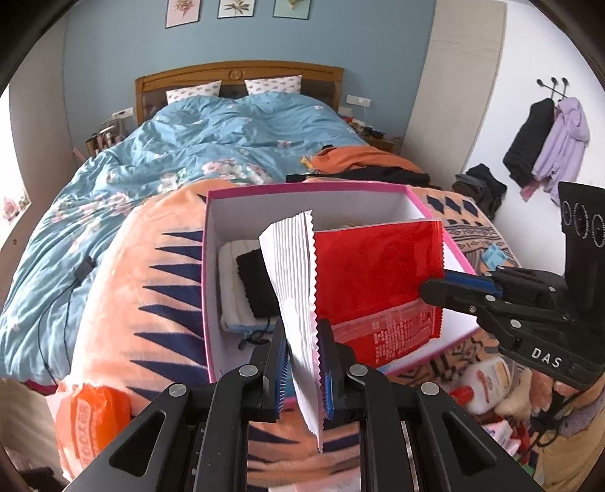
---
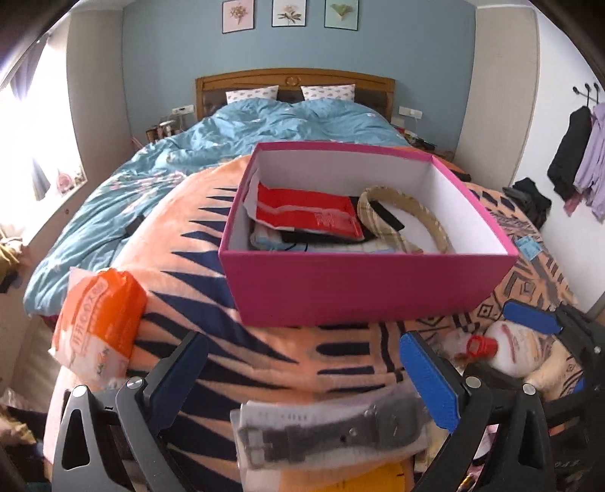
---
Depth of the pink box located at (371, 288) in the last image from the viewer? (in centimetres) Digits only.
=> 17.8
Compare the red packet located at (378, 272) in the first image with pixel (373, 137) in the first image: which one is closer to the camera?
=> red packet located at (378, 272) in the first image
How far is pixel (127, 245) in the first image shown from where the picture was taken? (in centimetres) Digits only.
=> 31.3
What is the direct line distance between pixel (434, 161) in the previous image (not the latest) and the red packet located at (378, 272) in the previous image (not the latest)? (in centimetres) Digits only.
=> 215.3
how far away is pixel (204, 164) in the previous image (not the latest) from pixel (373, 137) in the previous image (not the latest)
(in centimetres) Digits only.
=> 163.1
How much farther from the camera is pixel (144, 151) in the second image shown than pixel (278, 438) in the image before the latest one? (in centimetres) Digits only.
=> 73.0
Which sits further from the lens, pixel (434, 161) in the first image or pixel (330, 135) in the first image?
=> pixel (434, 161) in the first image
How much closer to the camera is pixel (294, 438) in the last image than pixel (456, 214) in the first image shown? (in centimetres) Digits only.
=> 38.6
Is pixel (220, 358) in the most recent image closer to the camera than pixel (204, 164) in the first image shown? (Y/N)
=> Y
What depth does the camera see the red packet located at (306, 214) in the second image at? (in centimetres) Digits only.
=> 28.5
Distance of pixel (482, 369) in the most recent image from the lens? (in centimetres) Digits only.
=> 14.6
